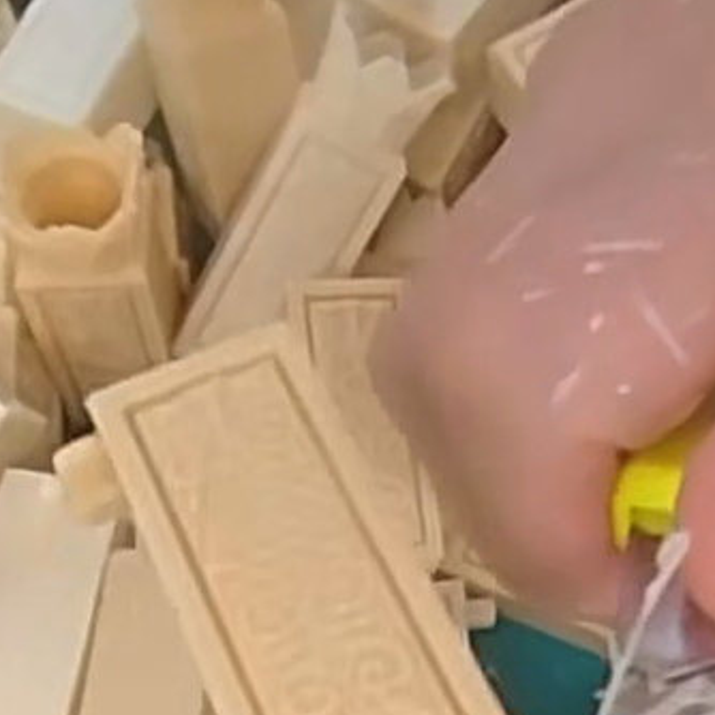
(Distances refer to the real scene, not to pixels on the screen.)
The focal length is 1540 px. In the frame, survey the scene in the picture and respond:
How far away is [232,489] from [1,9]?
18.8cm

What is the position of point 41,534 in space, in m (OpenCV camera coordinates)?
(-0.047, 0.027, 0.234)

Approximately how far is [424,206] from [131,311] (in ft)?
0.184

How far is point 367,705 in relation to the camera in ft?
0.382

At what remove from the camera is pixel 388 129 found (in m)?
0.248

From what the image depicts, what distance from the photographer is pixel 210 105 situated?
0.847 ft

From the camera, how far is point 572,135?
14.8 centimetres

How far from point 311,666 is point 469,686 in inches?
0.49

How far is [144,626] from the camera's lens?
8.93 inches

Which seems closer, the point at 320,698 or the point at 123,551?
the point at 320,698

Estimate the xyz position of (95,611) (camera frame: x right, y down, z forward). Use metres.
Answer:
(-0.039, 0.037, 0.228)

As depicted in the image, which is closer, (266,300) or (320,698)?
(320,698)

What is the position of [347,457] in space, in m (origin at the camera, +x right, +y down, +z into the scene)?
(-0.001, 0.009, 0.133)

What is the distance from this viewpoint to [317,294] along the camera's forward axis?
24.1 cm

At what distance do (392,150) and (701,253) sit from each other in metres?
0.124

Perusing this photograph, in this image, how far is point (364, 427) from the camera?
23.2cm

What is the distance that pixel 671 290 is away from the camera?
131 millimetres

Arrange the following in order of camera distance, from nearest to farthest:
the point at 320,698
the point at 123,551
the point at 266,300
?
the point at 320,698 → the point at 123,551 → the point at 266,300

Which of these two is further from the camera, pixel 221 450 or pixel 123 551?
pixel 123 551

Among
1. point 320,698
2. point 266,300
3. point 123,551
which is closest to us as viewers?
point 320,698

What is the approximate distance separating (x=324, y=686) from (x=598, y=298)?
40mm

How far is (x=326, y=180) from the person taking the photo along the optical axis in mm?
252
